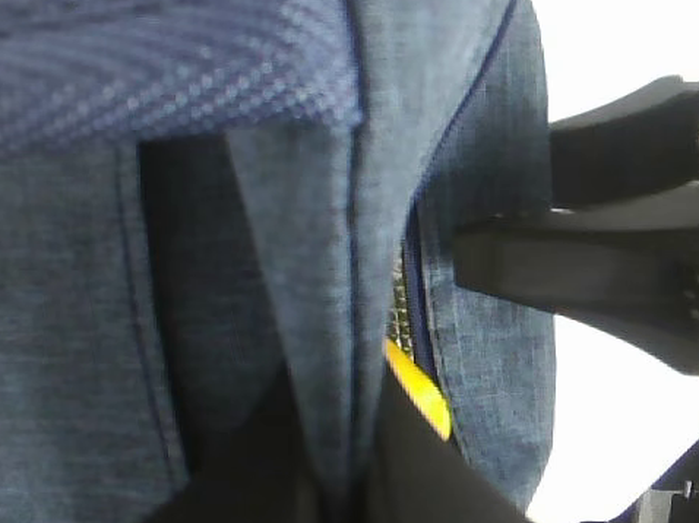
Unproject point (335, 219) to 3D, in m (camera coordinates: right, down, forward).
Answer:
(-0.002, -0.005, 0.087)

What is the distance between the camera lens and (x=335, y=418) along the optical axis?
3.46 inches

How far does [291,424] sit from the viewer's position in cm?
9.2

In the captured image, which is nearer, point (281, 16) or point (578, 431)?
point (281, 16)

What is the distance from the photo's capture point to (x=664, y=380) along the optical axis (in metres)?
0.555

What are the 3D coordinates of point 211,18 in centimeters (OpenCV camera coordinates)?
(-1.5, -2.6, 7.4)

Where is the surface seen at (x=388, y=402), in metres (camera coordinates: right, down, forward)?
(0.005, 0.019, 0.099)

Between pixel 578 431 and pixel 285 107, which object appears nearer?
pixel 285 107

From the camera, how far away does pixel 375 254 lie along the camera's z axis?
89 millimetres

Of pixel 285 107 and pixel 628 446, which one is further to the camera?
pixel 628 446

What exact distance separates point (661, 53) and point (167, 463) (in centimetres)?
49.4

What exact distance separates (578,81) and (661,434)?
10.93 inches

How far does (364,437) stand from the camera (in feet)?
0.294

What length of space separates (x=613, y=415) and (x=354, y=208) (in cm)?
48.3

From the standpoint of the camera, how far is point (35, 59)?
73mm

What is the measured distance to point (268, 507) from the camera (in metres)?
0.073

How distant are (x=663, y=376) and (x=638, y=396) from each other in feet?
0.111

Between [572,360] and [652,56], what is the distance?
0.217 m

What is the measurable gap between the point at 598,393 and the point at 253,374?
43.3 centimetres

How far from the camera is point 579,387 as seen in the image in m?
0.495

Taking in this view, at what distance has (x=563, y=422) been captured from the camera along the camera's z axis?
488 mm
